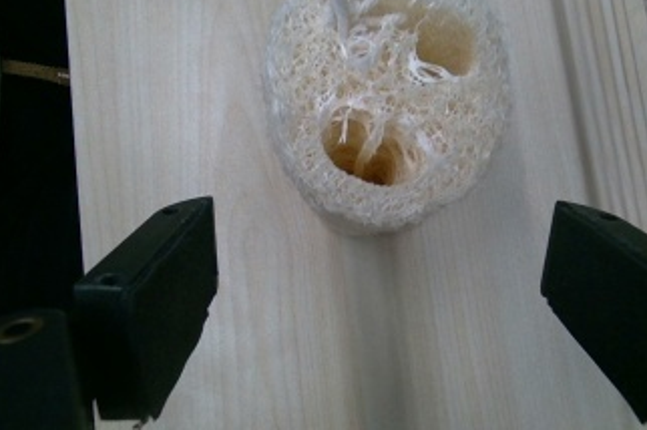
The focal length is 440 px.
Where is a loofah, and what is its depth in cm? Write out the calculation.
Pixel: (384, 103)
Edge pixels: (265, 89), (506, 102)
Apparent size = sqrt((506 - 265)^2 + (102 - 89)^2) = 241 px
Physical size ≈ 5.6 cm
Depth = focal length * physical size / apparent size = 440 * 5.6 / 241 = 10.2 cm
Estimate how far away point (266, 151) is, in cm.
18.0
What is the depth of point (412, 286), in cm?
17.3
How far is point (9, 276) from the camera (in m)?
0.274
